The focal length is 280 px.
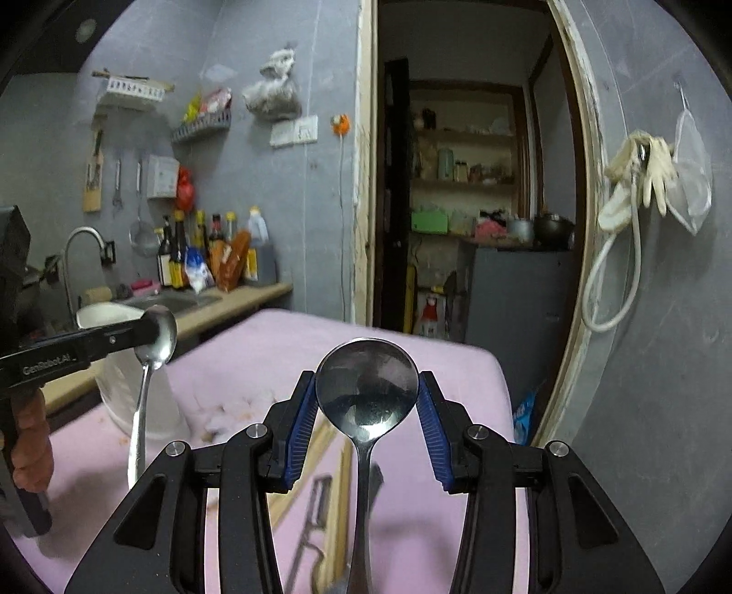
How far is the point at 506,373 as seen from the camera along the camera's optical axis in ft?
3.738

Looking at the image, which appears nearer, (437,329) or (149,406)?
(149,406)

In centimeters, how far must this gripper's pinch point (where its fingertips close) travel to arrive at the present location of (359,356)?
2.3

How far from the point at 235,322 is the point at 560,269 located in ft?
3.991

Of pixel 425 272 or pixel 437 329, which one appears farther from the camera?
pixel 425 272

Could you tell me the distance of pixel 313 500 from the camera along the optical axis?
0.608ft

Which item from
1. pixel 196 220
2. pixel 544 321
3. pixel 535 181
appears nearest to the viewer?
pixel 196 220

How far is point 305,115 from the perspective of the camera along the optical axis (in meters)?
0.737

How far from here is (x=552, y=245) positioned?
1.010 metres

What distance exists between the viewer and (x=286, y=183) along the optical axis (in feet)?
2.687

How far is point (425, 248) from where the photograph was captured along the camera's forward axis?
2.010 meters

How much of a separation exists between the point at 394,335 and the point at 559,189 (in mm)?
1358

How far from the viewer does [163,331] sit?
0.169 metres

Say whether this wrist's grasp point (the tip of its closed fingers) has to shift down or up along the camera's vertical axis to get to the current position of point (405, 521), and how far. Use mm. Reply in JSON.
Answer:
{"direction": "down", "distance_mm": 125}

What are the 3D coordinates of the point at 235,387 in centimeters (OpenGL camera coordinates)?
(-16.9, -10.9, -33.4)

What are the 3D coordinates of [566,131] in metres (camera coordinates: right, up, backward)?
(1.004, 0.858, -0.917)

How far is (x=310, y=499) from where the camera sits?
0.186 m

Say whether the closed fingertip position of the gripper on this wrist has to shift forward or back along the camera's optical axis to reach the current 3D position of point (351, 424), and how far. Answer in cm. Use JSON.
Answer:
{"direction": "back", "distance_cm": 2.6}

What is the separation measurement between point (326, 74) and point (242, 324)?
0.807 metres

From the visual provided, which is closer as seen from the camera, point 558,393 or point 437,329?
point 558,393

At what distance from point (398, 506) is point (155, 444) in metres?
0.236

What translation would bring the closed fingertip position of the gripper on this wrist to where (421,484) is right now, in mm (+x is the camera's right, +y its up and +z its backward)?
(48, -115, -70)

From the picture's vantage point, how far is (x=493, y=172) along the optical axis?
1.725 meters

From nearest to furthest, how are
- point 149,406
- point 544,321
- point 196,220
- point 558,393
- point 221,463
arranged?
point 221,463 → point 149,406 → point 558,393 → point 196,220 → point 544,321

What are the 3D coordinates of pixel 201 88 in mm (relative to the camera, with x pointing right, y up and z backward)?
(-711, 951, -803)

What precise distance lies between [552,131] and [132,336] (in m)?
1.849

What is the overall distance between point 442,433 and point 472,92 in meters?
2.357
